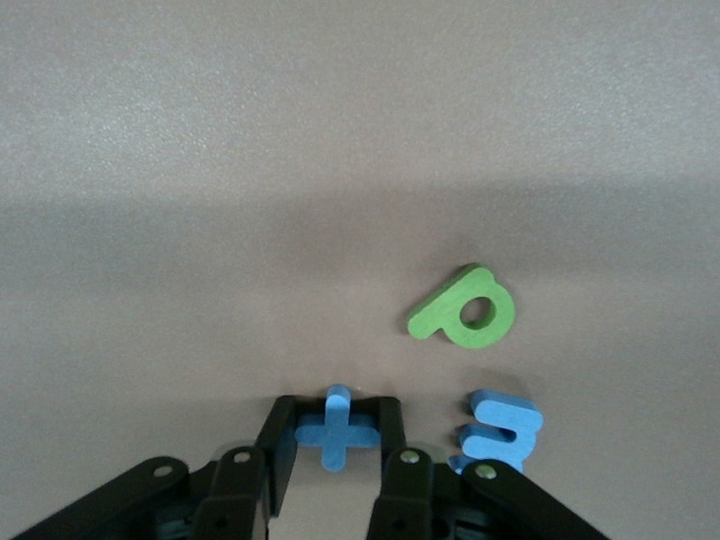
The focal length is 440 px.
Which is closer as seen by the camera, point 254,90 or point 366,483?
point 254,90

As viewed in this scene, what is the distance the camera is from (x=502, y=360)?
5.95 inches

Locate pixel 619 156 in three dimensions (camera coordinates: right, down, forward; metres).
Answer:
(0.080, -0.037, 0.135)

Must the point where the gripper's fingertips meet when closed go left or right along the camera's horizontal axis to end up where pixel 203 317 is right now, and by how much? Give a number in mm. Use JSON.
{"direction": "left", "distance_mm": 45}

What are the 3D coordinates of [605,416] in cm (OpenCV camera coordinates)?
(8.7, 5.1, 15.5)

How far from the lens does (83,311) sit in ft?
0.488

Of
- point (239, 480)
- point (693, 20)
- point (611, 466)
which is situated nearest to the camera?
point (239, 480)

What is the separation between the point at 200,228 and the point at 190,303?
1.02 inches

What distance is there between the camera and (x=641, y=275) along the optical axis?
0.143 m

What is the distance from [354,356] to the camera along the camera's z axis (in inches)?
5.96

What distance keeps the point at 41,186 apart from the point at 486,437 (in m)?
0.170

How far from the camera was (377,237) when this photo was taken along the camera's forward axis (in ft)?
0.465

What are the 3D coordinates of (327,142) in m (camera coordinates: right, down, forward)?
(-0.011, -0.041, 0.135)

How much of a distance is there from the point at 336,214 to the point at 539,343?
0.082 meters

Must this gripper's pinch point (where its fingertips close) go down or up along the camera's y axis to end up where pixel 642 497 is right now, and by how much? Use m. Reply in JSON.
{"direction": "down", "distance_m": 0.022}

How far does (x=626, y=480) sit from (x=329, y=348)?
4.80 inches

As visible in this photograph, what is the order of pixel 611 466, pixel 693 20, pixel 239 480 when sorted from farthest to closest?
pixel 611 466 → pixel 693 20 → pixel 239 480

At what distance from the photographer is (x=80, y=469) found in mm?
163

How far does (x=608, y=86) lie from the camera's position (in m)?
0.130

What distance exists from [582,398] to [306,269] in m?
0.107

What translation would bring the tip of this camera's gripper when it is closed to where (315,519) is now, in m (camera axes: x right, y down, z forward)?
(-0.008, 0.032, 0.003)

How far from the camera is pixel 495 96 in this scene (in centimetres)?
13.2

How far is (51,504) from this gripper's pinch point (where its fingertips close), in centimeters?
11.3

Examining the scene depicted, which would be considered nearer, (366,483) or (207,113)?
(207,113)

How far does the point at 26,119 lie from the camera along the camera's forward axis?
0.443 ft

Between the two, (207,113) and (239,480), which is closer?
(239,480)

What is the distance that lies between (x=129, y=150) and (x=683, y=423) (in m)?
0.211
